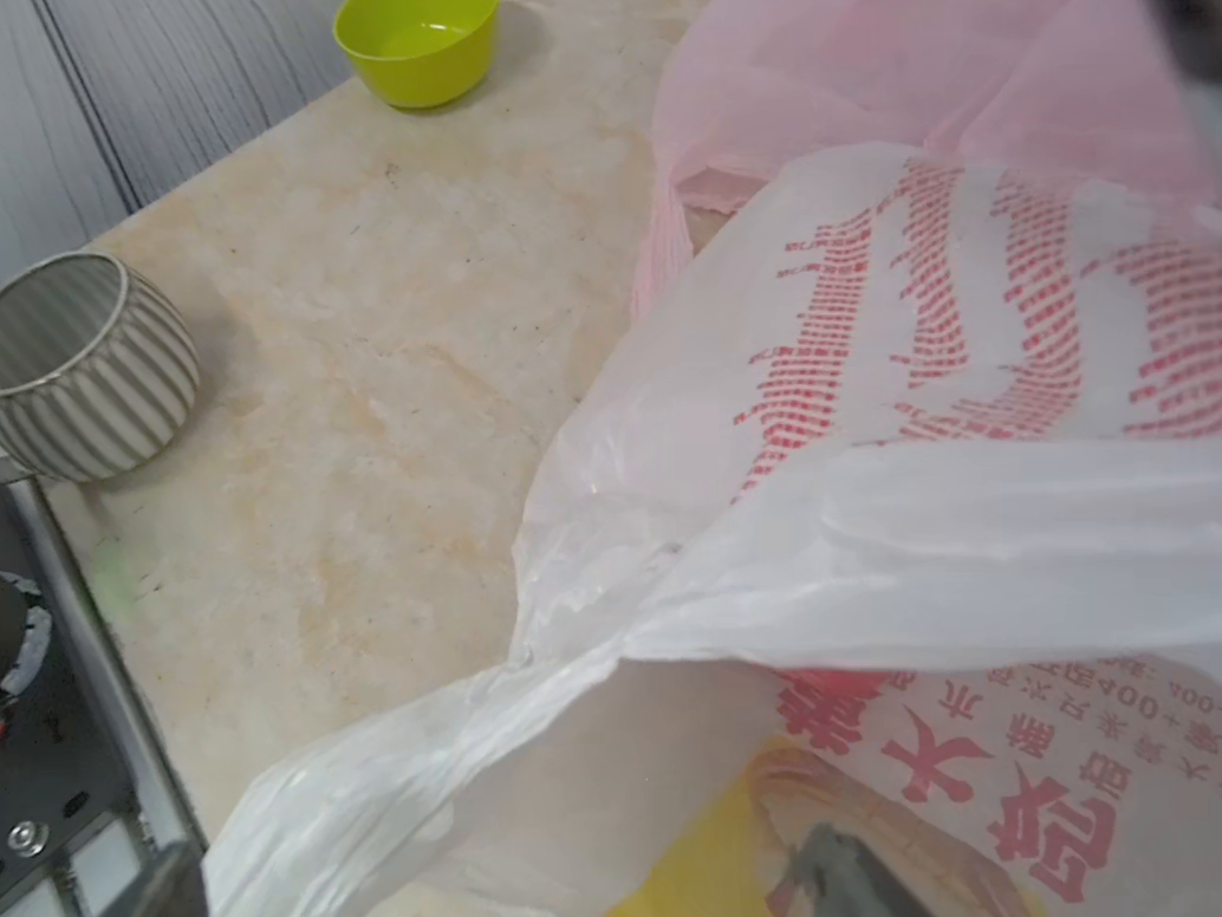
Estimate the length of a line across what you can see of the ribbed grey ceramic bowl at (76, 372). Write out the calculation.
Physical size ≈ 10.6 cm
Edge pixels: (8, 282), (155, 457)
Size in pixels = sqrt((155 - 8)^2 + (457 - 282)^2) = 229 px
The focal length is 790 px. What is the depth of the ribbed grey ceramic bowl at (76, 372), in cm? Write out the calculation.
Distance from the camera = focal length * physical size / size in pixels = 790 * 10.6 / 229 = 36.6 cm
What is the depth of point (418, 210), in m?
0.48
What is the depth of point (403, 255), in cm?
45.7
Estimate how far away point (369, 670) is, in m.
0.33
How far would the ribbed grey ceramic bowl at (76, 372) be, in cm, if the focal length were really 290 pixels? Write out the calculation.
Distance from the camera = focal length * physical size / size in pixels = 290 * 10.6 / 229 = 13.4 cm
